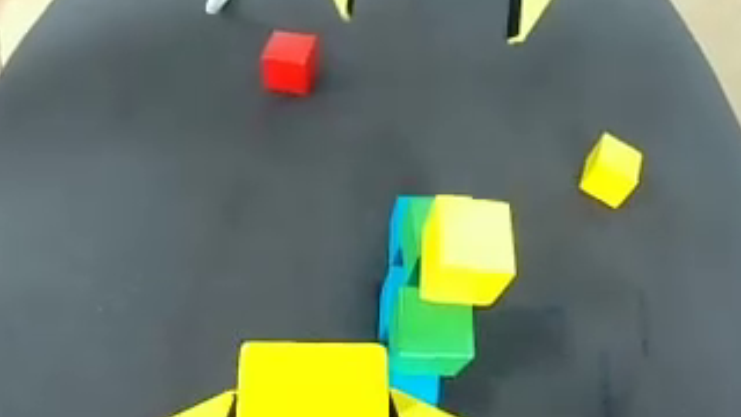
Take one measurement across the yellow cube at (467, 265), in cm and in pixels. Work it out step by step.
Actual span ≈ 3.9 cm
Edge pixels: (465, 304), (472, 200)
Span in the image = √((472 − 465)² + (304 − 200)²) = 104 px
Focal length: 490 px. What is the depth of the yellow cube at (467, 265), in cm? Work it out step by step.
Distance = focal length × actual span ÷ span in the image = 490 × 3.9 ÷ 104 = 18.4 cm
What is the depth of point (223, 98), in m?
0.325
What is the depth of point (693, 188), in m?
0.296
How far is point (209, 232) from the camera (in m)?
0.270
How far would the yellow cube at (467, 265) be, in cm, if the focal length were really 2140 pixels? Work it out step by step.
Distance = focal length × actual span ÷ span in the image = 2140 × 3.9 ÷ 104 = 80.2 cm
